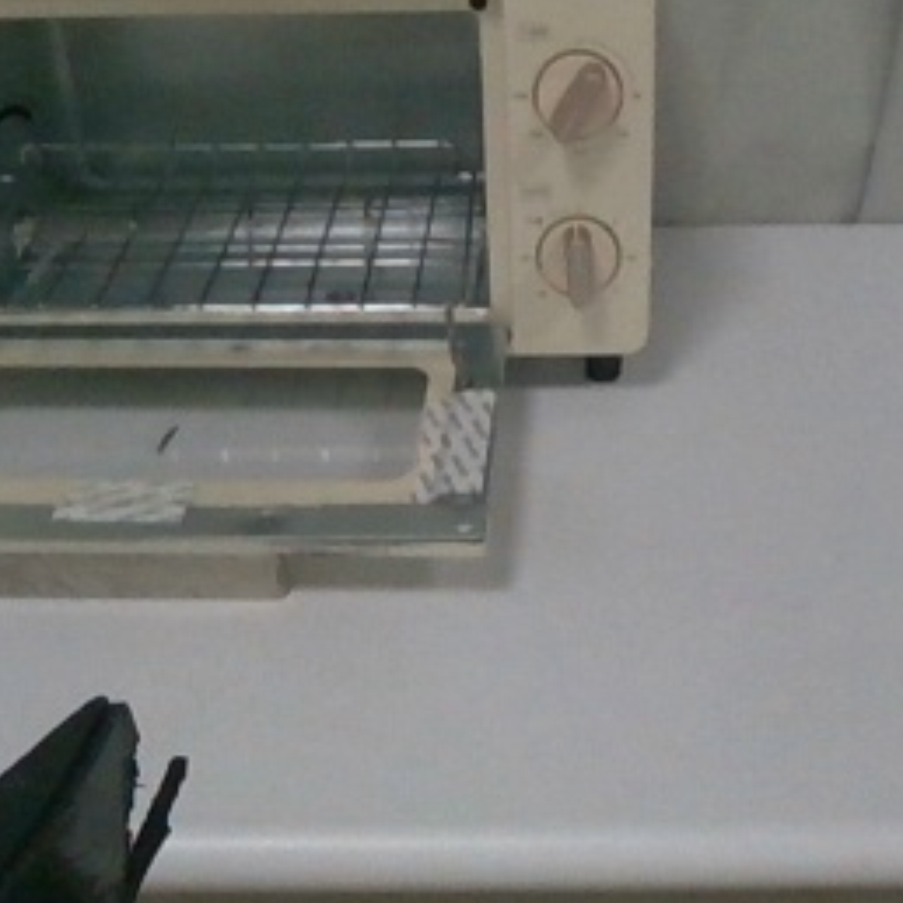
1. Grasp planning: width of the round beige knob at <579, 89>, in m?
0.037 metres
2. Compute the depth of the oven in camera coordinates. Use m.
0.772 metres
